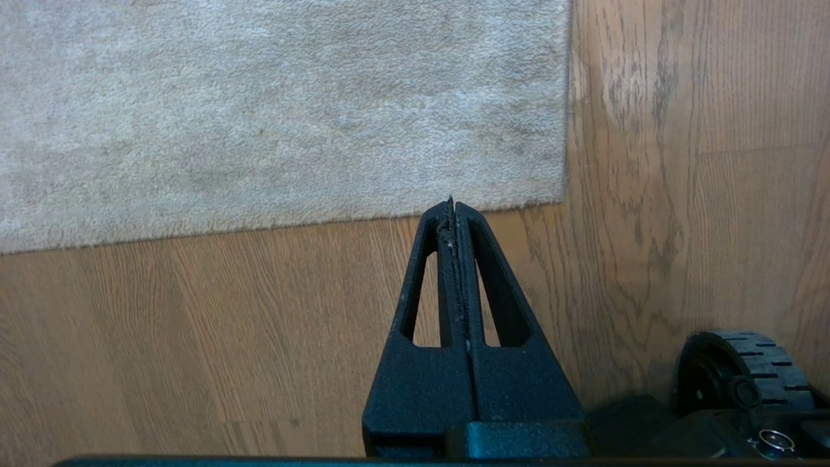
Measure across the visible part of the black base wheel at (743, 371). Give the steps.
True span ≈ 13.4 cm
Edges: (675, 374), (797, 369)
Span in pixels = √((797 - 675)² + (374 - 369)²) = 122 px
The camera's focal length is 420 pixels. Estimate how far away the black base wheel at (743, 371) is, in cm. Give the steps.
Depth = focal length × true span / span in pixels = 420 × 13.4 / 122 = 46.1 cm
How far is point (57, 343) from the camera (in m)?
0.603
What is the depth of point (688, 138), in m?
0.468
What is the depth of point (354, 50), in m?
0.449
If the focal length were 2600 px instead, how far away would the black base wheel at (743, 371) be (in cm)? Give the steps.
Depth = focal length × true span / span in pixels = 2600 × 13.4 / 122 = 285.6 cm
